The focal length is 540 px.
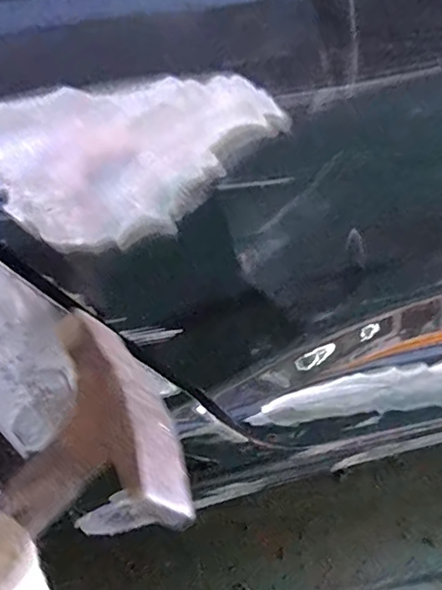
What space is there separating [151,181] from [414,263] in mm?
145

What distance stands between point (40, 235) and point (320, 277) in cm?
12.9

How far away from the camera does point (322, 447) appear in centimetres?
35.8

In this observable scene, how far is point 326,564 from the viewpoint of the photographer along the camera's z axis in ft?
2.49

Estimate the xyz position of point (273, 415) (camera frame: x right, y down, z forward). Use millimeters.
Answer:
(30, 70, 303)

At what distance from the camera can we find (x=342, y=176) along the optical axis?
23.1cm

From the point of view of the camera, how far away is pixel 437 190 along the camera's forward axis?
0.830ft

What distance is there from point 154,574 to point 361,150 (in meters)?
0.69

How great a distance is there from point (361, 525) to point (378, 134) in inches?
29.22

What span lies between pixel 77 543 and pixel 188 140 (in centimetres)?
67.9

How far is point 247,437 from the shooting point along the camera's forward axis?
12.22 inches

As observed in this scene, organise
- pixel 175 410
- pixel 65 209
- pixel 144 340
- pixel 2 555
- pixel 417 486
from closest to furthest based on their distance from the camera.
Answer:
pixel 2 555, pixel 65 209, pixel 144 340, pixel 175 410, pixel 417 486

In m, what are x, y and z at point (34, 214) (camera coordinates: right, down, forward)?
(-0.063, -0.025, 0.196)

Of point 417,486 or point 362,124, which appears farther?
point 417,486

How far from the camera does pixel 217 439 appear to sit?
0.991ft

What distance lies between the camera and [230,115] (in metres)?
0.20

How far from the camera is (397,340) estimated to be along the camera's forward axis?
0.31 metres

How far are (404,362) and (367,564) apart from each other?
1.932ft

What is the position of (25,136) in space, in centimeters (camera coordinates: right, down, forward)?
(-5.9, -4.6, 18.1)

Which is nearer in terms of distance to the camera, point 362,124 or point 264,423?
point 362,124

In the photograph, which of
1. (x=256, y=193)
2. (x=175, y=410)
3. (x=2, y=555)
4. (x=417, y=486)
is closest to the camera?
(x=2, y=555)

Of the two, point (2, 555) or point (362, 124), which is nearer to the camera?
point (2, 555)

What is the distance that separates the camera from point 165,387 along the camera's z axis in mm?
271
